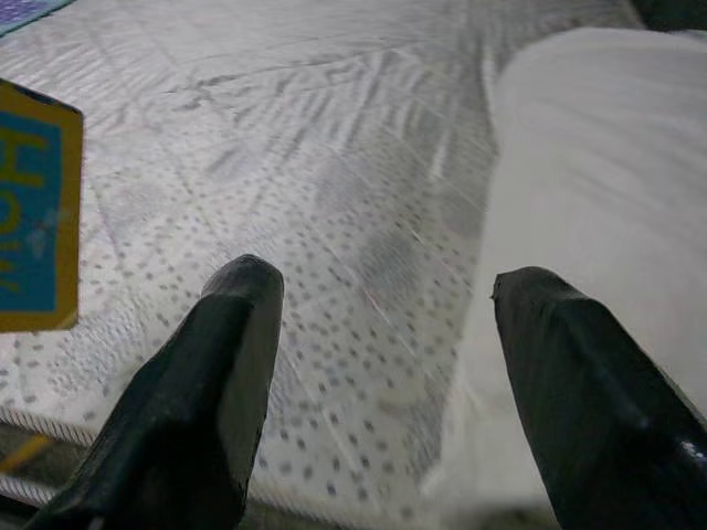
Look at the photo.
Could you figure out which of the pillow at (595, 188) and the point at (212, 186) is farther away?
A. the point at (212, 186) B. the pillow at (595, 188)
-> A
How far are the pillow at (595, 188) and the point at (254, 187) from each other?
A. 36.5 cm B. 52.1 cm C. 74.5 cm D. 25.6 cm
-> A
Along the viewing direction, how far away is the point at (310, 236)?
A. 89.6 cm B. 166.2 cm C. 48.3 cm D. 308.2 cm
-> C
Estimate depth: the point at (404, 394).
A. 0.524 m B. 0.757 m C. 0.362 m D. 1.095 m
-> C
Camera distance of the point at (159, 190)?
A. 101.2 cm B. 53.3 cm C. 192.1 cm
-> B
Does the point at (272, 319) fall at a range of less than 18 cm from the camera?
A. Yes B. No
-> A
